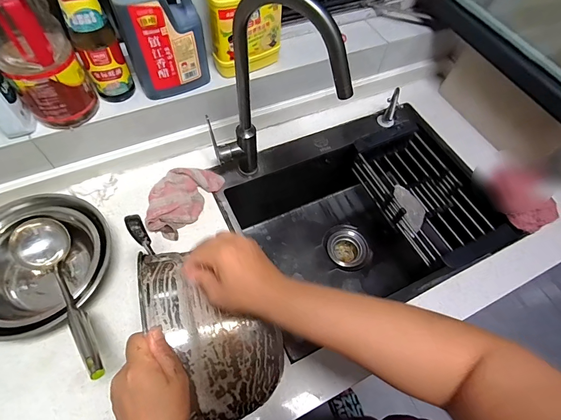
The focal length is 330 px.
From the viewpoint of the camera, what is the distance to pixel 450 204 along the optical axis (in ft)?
2.69

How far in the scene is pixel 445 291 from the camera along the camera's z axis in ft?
2.11

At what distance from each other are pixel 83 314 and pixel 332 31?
52.2 centimetres

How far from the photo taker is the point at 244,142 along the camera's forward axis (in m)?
0.68

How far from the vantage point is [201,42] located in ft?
2.06

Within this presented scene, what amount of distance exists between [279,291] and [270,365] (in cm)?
11.4

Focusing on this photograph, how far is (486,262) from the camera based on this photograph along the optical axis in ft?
2.19

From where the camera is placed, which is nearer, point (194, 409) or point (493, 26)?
point (194, 409)

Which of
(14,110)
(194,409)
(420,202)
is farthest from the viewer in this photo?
(420,202)

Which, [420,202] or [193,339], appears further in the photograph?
[420,202]

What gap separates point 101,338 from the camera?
0.55 metres

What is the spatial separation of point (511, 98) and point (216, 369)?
84.9 cm

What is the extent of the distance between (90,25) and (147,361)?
1.695 feet

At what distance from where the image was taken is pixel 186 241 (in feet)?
2.17

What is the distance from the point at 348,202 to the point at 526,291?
810 millimetres

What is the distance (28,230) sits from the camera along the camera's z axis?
0.58 m

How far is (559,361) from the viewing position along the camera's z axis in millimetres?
1166

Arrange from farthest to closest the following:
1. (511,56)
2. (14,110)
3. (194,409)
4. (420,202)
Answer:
1. (420,202)
2. (511,56)
3. (14,110)
4. (194,409)

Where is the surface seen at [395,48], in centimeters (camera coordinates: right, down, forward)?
(28.7, -40.1, 83.1)

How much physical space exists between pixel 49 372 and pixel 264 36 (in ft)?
2.33

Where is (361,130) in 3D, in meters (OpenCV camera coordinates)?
(0.210, -0.207, 0.873)

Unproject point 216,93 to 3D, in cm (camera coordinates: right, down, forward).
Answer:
(-13.6, -24.8, 71.2)

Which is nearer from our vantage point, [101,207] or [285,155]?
[101,207]
